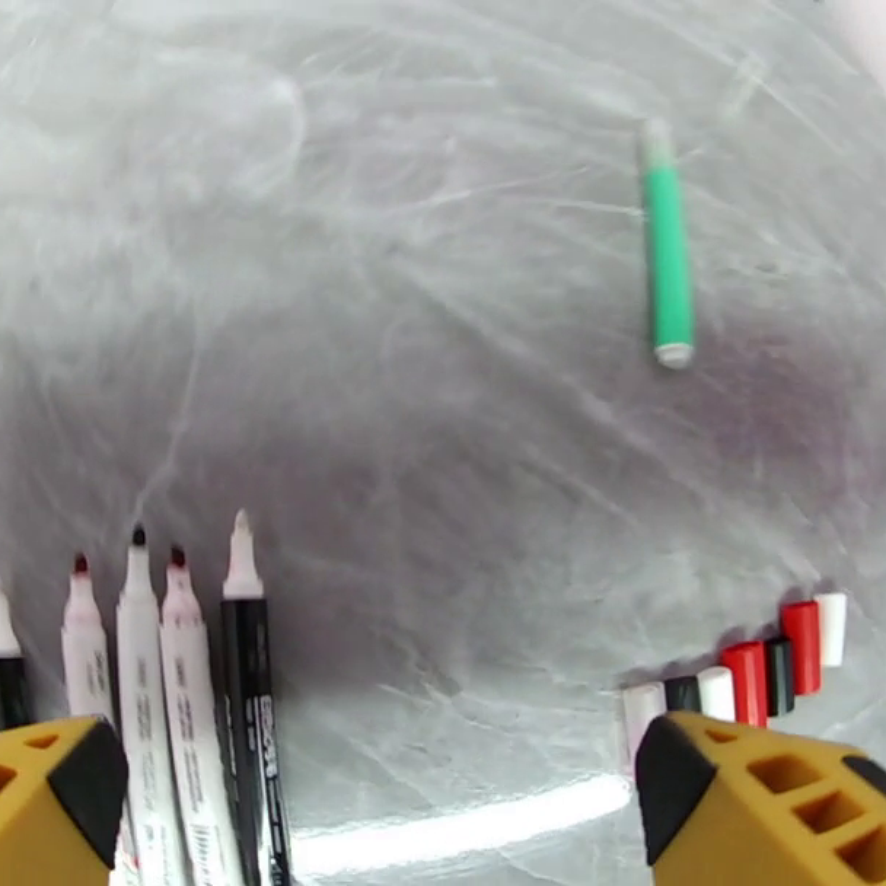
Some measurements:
Prompt: how much to move the arm left or right and up or down so it lines up with the black pen at column 263, row 838
(in centimeters)
Response: 4.2 centimetres left and 10.3 centimetres down, roughly.

Prompt: Which direction and how far sideways to align the fingertips with the green pen at column 672, row 299? (in centimeters)
Response: For the green pen at column 672, row 299: 11.3 centimetres right.

Prompt: Fingertips to the white cap at column 834, row 604: how far? (in centimeters)
Response: About 21.7 centimetres.

